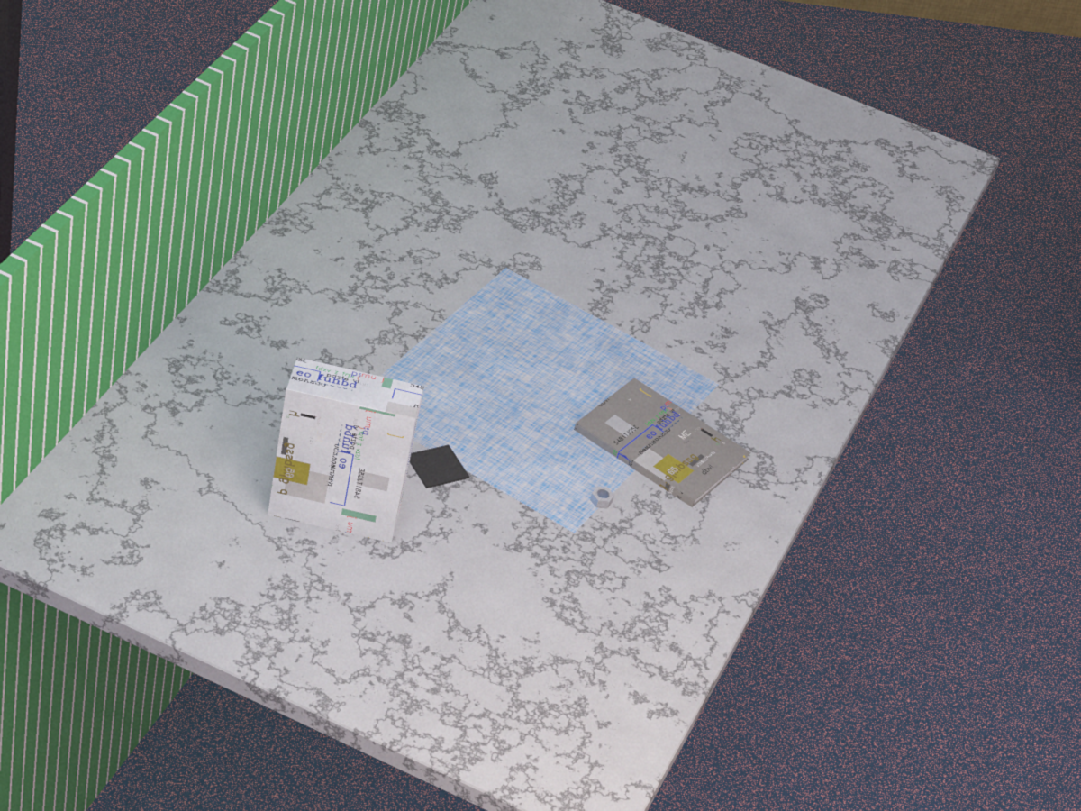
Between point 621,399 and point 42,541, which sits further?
point 621,399

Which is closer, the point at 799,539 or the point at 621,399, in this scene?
the point at 621,399

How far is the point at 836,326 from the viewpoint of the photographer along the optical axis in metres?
3.651

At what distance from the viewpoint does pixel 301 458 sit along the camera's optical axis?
3.107 m

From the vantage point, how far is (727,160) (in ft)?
12.803

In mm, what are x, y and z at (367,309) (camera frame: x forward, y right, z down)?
(3499, -237, -131)

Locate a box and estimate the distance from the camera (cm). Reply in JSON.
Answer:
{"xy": [344, 449], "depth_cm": 308.7}

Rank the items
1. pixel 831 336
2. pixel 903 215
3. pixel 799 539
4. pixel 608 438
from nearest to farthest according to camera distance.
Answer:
pixel 608 438
pixel 831 336
pixel 903 215
pixel 799 539

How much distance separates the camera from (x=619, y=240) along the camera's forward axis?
3.711 meters

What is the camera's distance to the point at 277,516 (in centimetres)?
317.7

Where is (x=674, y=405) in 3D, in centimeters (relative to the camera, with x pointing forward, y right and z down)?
(344.6, 18.0, -0.1)

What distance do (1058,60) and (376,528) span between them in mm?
3314

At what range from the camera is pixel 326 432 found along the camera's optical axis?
10.085 feet

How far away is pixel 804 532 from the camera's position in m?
4.666

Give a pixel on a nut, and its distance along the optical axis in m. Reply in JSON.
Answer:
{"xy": [603, 494], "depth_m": 3.303}

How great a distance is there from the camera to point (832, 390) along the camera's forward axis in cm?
354.5

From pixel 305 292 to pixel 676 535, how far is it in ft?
2.072

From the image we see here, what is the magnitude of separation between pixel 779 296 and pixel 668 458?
1.390 ft

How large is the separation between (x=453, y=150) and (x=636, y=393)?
56.5 cm
